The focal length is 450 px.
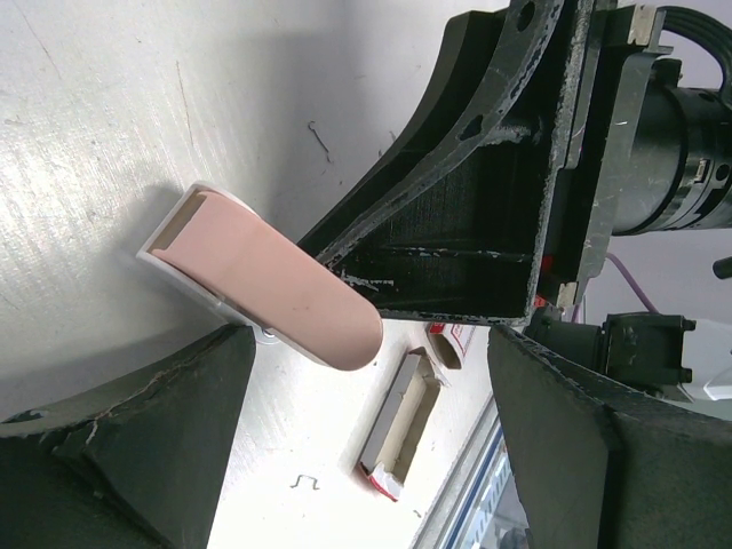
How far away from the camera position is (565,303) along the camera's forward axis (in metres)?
0.150

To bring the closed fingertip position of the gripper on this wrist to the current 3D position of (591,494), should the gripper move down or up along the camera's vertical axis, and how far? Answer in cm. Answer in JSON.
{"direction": "down", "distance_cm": 2.0}

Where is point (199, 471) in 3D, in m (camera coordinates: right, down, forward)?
(-0.040, 0.047, 0.108)

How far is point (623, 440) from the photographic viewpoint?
0.223 feet

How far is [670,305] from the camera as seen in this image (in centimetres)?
69.3

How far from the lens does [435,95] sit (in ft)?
0.536

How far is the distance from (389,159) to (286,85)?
0.048m

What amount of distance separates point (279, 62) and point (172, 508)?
146 mm

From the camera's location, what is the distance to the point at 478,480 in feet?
1.248

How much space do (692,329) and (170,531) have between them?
446mm

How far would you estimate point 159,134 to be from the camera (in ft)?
0.422

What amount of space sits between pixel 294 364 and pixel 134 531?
0.103 meters

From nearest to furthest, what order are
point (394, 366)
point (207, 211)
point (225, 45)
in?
point (207, 211)
point (225, 45)
point (394, 366)

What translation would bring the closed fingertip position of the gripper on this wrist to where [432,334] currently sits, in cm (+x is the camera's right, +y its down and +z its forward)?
(4.1, 1.6, 12.7)

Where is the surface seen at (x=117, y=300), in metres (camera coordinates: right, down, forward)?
(-0.068, 0.006, 0.122)

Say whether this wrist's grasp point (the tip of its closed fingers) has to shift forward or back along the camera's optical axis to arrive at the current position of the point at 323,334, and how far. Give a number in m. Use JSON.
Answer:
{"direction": "back", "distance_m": 0.027}

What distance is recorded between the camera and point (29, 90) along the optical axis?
4.03 inches

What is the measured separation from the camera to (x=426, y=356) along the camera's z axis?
0.253 metres

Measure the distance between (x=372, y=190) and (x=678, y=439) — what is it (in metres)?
0.126

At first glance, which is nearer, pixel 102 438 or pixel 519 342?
pixel 102 438

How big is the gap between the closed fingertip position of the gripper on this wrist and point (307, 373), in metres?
0.052

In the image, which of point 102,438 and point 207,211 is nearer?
point 102,438

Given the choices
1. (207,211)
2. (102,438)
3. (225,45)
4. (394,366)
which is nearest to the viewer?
(102,438)

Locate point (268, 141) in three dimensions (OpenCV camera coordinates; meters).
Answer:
(-0.036, -0.050, 0.162)

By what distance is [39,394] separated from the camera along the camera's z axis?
0.355 feet

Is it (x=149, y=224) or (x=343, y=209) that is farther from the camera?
(x=343, y=209)

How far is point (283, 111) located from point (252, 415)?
0.373ft
